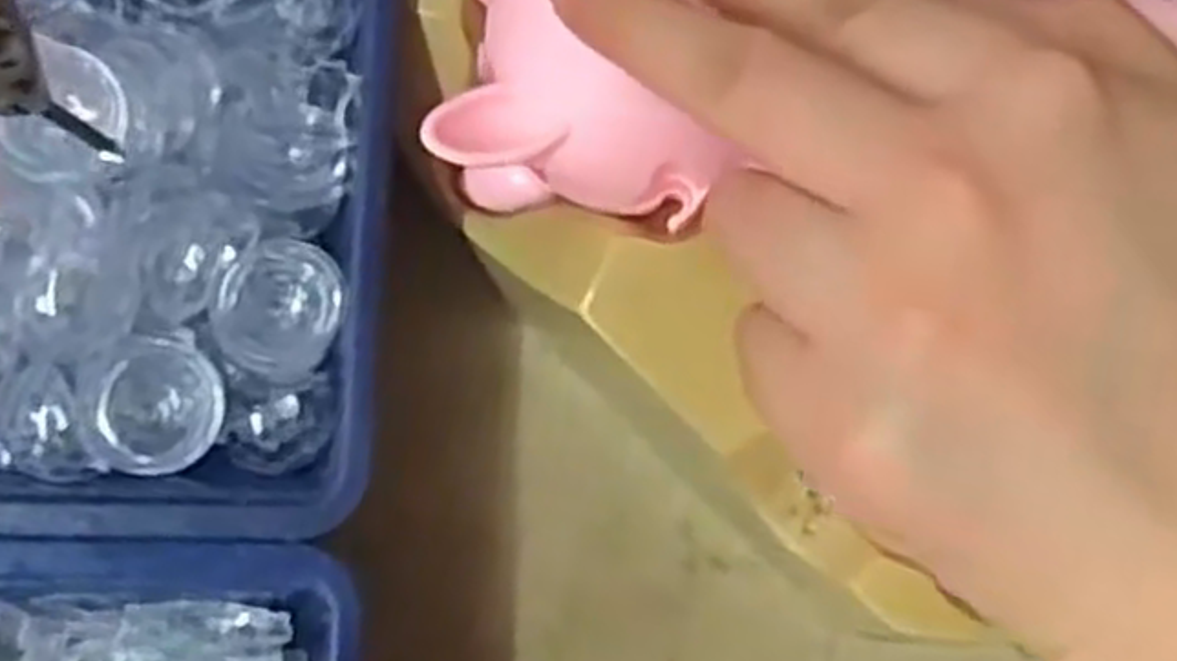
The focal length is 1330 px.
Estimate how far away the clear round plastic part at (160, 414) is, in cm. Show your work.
Edges: (76, 405), (226, 405)
Actual size ≈ 2.9 cm
Apparent size = 226 - 76 = 150 px
Distance from the camera = focal length · actual size / apparent size = 1330 · 2.9 / 150 = 25.7 cm
